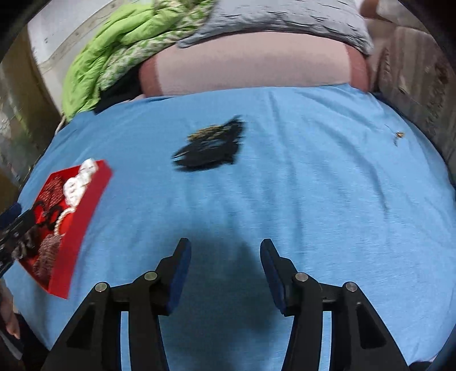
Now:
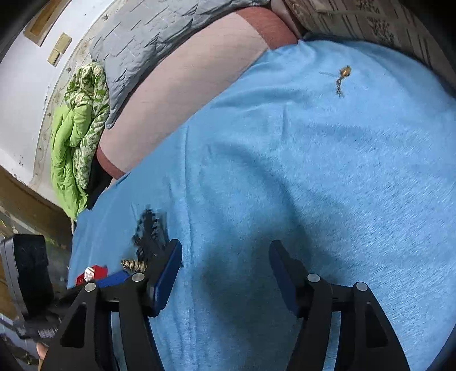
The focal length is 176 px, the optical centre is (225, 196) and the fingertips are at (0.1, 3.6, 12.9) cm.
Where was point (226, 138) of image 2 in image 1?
[324, 121]
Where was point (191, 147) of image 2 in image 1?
[283, 108]
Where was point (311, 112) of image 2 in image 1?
[381, 142]
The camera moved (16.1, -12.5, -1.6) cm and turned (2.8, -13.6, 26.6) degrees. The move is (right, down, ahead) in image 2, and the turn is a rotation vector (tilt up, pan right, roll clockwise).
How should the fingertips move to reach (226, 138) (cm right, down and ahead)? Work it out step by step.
In image 1: (324, 121)
Lens distortion: too large to triangulate
Estimated depth ≈ 25.6 cm
Right of the camera ≈ 0.3 cm
Down from the camera ≈ -8.8 cm
From the fingertips = (right, down, depth) - fingertips = (0.3, -8.8, 25.6) - (0.1, 3.6, 12.9) = (0.2, -12.4, 12.7) cm
Is that point where the fingertips would close? no
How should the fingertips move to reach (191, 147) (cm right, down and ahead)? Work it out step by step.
In image 1: (283, 108)
Lens distortion: large, but it has little effect on this depth
With the camera's turn undone = (283, 108) rotated by (-2.8, 13.6, -26.6) degrees = (281, 85)
Parallax in x = 281 - 191 = 90 px
Pixels from centre = 281 - 225 = 56 px
Depth = (focal length × move right - pixels from centre × move ahead) / parallax = (176 × 16.1 - 56 × (-1.6)) / 90 = (2833.6 - (-89.6)) / 90 = 2923.2 / 90 = 32.5 cm
Right of the camera ≈ -6.5 cm
Down from the camera ≈ -9.4 cm
From the fingertips = (right, down, depth) - fingertips = (-6.5, -9.4, 32.5) - (0.1, 3.6, 12.9) = (-6.6, -13.0, 19.6) cm
Is that point where the fingertips would close? no
